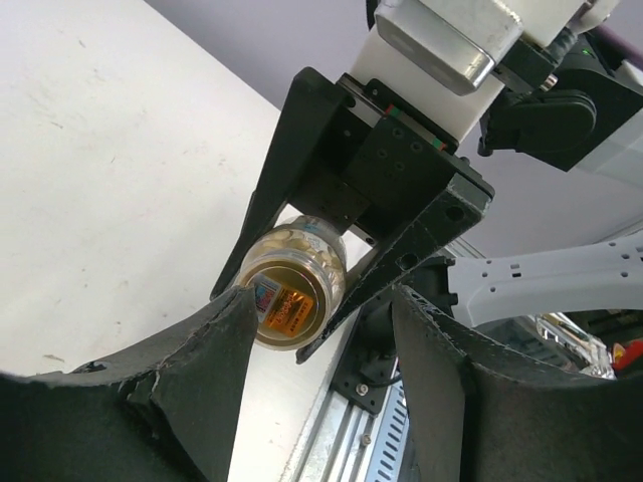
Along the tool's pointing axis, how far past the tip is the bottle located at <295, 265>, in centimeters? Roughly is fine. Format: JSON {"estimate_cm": 1}
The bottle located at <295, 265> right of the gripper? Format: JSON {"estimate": false}
